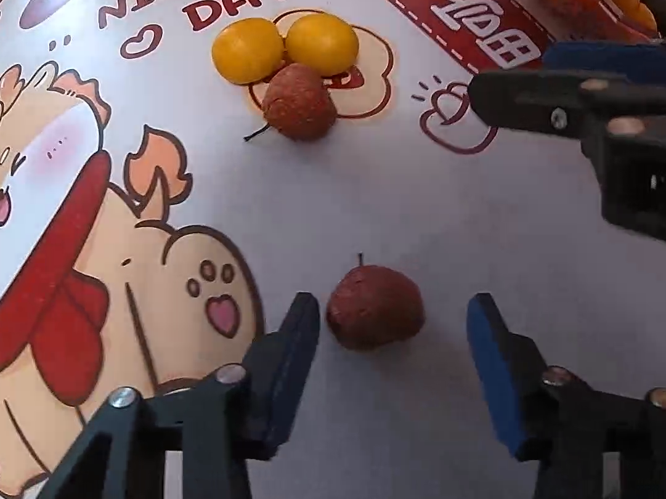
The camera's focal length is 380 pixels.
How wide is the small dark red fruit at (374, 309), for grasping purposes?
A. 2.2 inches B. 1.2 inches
B.

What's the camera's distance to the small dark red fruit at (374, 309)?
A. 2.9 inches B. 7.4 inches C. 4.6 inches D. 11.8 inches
C.

